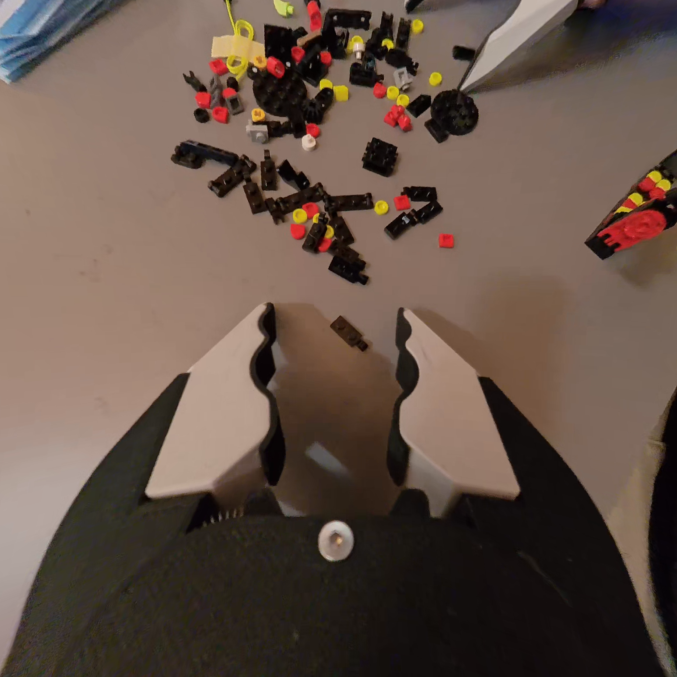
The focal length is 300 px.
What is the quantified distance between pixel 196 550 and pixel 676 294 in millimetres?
289

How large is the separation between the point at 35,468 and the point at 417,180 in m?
0.240

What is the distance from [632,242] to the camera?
0.562ft

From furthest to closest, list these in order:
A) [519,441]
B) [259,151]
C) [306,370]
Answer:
[259,151]
[306,370]
[519,441]

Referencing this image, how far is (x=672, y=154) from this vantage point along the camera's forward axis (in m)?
0.191

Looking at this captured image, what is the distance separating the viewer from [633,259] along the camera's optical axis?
0.192 metres

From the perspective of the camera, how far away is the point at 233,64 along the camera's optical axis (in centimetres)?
18.1

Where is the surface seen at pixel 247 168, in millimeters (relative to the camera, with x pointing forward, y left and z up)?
(165, 50, 94)

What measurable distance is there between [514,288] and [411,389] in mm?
120

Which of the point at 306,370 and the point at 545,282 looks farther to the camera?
the point at 545,282

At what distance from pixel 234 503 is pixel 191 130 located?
0.637ft

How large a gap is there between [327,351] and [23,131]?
0.194 metres

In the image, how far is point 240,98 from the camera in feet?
0.564

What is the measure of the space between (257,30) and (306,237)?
147mm

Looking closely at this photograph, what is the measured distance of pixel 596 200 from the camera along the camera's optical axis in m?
0.198

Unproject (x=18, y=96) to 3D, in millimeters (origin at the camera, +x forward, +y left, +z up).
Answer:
(159, 169, 127)

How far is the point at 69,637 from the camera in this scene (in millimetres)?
43

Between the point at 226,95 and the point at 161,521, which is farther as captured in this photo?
the point at 226,95

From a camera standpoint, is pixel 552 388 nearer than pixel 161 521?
No

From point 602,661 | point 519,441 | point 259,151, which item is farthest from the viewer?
point 259,151

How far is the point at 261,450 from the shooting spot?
69mm

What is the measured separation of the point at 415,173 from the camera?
0.602 feet

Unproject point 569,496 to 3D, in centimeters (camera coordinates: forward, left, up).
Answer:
(6.0, -4.7, -3.3)
